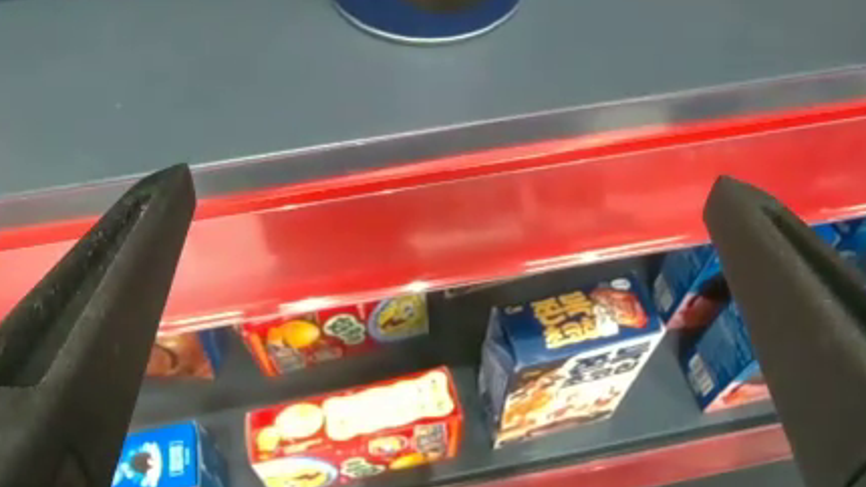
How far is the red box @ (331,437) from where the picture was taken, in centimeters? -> It's roughly 45 cm from the lens.
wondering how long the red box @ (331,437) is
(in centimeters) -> 15 cm, roughly.
